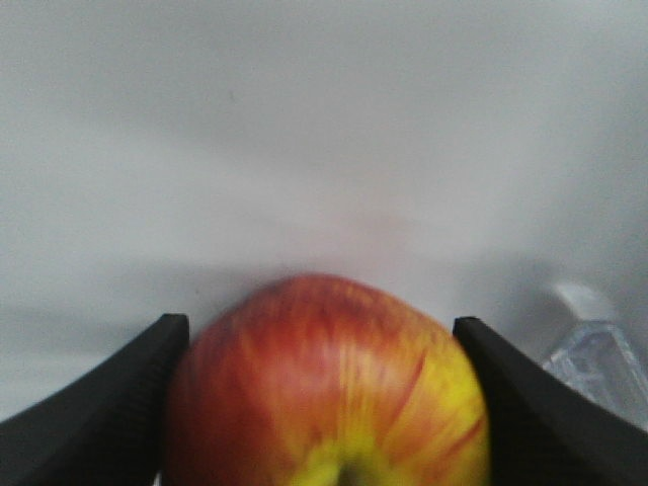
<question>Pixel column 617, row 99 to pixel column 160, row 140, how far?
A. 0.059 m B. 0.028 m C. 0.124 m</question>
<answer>C.</answer>
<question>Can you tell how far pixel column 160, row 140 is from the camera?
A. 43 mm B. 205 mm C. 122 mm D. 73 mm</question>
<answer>C.</answer>
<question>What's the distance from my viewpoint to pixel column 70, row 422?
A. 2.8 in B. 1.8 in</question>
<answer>A.</answer>
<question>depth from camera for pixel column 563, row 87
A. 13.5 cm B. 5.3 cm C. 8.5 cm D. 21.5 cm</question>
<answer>A.</answer>
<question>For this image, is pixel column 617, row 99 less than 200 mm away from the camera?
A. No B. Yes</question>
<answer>B.</answer>
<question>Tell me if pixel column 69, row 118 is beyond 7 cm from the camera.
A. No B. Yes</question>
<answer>B.</answer>
